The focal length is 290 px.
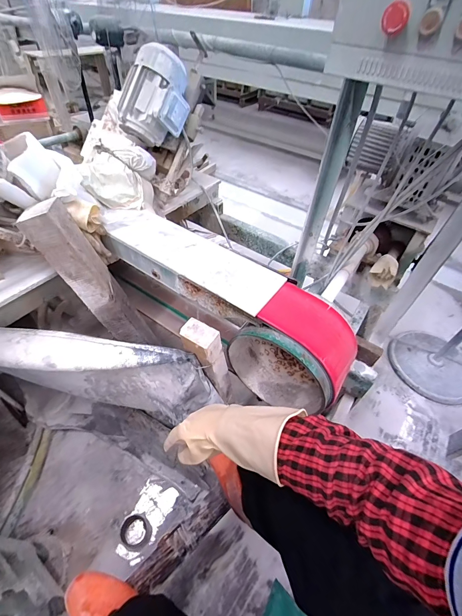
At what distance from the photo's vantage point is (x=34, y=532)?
35.61 inches

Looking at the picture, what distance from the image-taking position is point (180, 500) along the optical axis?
982 mm

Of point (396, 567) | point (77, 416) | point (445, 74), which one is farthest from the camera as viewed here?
point (77, 416)

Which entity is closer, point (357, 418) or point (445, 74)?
point (445, 74)

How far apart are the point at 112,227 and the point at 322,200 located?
2.045 feet

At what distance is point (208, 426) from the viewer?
420mm

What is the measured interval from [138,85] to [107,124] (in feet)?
0.982

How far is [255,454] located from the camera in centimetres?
36.1

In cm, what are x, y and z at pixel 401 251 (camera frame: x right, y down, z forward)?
(61.7, -20.6, 104.7)

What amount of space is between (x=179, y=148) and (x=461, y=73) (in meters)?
0.727

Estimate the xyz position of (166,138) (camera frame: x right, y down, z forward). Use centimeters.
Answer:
(-20.1, -53.2, 90.5)

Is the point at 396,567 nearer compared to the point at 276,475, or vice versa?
the point at 396,567

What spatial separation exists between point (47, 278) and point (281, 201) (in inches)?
80.27

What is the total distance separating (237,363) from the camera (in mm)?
768

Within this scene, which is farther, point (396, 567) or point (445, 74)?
point (445, 74)

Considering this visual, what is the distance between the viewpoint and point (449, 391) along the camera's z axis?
1285 millimetres

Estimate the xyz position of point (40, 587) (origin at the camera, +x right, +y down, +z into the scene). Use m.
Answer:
(-0.460, 0.677, 0.700)

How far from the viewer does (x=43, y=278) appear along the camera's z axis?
739mm

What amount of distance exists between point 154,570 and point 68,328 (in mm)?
972

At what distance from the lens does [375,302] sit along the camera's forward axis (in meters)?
1.147

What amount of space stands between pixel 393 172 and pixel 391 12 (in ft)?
1.779

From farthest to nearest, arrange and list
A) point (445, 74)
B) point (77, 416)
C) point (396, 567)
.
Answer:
point (77, 416) > point (445, 74) > point (396, 567)

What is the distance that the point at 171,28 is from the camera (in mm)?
1744
